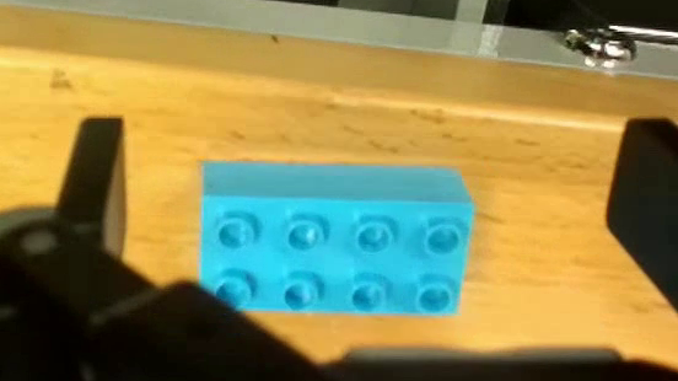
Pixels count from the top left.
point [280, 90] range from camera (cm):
24.7
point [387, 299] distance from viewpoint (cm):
25.4
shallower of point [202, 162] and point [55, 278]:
point [55, 278]
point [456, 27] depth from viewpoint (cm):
30.8
